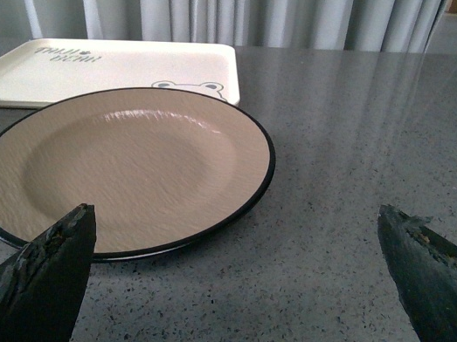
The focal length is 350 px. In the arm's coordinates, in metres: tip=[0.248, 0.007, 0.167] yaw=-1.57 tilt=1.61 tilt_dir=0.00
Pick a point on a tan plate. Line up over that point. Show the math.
Tan plate: at (170, 165)
Spot straight below the gripper: below the image
Offset right in the image ≈ -0.037 m
Offset up in the image ≈ 0.178 m
Image right, in the arm's axes = (cos(yaw), sin(yaw)) = (cos(-1.57), sin(-1.57)) = (0.001, -1.000)
Image up, in the arm's axes = (-sin(yaw), cos(yaw)) = (1.000, 0.001)
Move = offset right * image right + offset up * image up = -0.037 * (0.001, -1.000) + 0.178 * (1.000, 0.001) = (0.178, 0.037) m
New position = tip + move = (0.248, 0.007) + (0.178, 0.037) = (0.426, 0.044) m
Distance to move = sqrt(0.178^2 + 0.037^2) = 0.182 m
Lined up to begin with (within 0.02 m)? 0.182 >= 0.02, so no
